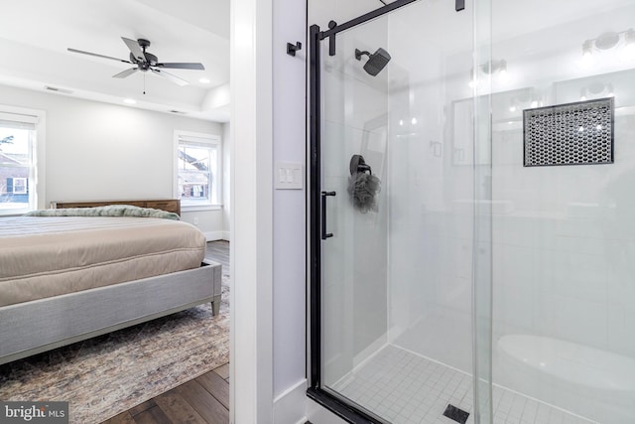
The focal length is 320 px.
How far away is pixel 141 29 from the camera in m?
3.20

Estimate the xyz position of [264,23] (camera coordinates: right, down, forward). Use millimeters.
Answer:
(-223, -792, 1337)

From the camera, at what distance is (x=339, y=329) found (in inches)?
68.7

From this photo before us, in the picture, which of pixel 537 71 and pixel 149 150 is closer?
pixel 537 71

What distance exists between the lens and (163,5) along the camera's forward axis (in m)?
2.62

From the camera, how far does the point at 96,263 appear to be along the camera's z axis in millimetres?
2154

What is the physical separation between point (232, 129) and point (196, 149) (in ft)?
16.5

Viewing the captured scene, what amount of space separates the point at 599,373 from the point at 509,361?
0.38m

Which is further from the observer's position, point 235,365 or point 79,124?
point 79,124

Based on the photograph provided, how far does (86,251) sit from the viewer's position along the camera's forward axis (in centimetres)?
211

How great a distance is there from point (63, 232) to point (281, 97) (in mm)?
1822

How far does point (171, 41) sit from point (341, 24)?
271 cm

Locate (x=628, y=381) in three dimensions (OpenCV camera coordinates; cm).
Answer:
(140, 76, 143)

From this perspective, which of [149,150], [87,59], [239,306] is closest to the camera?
[239,306]

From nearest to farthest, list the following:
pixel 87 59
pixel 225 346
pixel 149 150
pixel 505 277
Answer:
pixel 505 277 < pixel 225 346 < pixel 87 59 < pixel 149 150

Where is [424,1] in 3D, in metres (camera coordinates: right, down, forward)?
(0.52, -1.02, 1.55)

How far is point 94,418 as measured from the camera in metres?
1.54

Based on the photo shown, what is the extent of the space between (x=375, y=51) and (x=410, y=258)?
49.7 inches

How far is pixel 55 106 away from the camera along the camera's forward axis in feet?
14.3

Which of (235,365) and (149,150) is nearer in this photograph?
(235,365)

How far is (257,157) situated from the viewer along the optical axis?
1326 mm

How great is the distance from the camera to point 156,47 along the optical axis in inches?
143

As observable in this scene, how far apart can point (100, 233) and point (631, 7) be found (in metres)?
3.23
